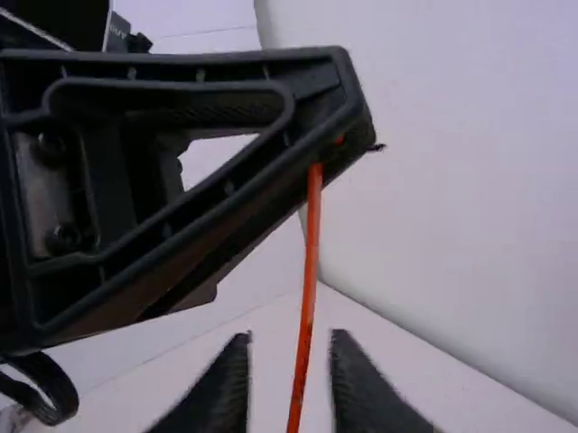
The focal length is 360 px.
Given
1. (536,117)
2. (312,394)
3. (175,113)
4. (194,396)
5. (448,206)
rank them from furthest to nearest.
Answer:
(312,394) > (448,206) > (536,117) > (175,113) > (194,396)

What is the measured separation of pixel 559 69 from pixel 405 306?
45.2 cm

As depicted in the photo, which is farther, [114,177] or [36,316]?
[114,177]

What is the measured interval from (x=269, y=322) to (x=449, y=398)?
386mm

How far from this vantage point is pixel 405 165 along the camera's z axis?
0.563m

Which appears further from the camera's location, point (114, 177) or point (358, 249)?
point (358, 249)

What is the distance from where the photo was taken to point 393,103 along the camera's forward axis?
1.777 ft

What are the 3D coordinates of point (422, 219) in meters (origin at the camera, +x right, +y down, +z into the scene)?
(0.212, -0.002, 0.568)

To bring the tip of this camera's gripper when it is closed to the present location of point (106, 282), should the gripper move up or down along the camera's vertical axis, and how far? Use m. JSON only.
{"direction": "up", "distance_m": 0.023}

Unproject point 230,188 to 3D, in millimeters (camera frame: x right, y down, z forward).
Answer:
(-12, -6, 70)

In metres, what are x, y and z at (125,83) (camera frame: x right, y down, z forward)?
(-0.034, -0.028, 0.073)

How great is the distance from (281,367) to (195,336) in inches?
9.35

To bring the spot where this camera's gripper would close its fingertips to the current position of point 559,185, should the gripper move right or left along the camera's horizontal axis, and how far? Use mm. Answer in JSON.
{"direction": "right", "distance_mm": 292}

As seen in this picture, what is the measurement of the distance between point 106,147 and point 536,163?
448 mm

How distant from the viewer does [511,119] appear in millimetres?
403

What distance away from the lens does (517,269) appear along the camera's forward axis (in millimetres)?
454

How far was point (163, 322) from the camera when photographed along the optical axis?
734mm

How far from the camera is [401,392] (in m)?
0.526

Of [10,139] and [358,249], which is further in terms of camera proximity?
[358,249]

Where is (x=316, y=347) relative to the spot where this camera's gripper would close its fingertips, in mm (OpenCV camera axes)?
(49, 204, 570)

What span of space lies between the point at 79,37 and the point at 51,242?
8.0 cm

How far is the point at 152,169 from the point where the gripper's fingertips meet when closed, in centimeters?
6.4

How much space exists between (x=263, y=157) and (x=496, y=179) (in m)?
0.457

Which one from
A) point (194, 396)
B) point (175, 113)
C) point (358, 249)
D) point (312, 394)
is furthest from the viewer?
point (358, 249)

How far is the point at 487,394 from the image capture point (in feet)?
1.621

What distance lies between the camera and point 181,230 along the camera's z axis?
0.230 feet

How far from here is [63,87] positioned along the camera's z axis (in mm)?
73
